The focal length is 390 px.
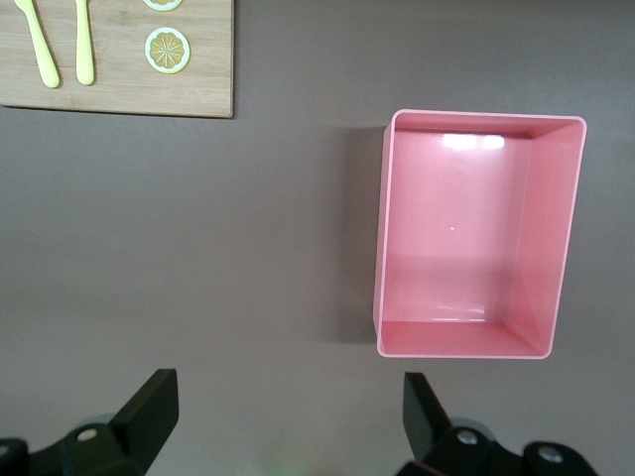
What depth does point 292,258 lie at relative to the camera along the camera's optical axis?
588mm

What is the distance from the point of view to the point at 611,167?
569mm

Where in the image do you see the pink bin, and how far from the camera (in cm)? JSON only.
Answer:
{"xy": [383, 238], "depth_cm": 50.9}

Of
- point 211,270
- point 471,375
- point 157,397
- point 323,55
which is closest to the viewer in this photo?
point 157,397

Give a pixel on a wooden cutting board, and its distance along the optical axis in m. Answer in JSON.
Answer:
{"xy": [120, 94], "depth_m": 0.533}

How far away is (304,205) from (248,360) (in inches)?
10.47

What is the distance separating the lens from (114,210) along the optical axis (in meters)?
0.569

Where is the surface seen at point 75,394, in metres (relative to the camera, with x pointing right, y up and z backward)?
(-0.401, -0.254, -0.625)

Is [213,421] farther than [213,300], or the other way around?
[213,421]

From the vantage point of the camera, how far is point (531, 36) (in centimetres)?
53.3

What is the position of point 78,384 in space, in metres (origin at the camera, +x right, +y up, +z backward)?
(-0.394, -0.237, -0.621)

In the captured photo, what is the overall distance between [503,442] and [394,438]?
0.189 meters

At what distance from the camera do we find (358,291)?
1.965ft

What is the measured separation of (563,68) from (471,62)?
0.433 ft

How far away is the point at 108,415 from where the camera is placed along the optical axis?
63.3 centimetres

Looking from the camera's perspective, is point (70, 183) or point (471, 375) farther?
point (471, 375)

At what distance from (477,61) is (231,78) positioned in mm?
347

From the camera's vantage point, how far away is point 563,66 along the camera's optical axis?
541mm

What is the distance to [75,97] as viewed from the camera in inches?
20.95
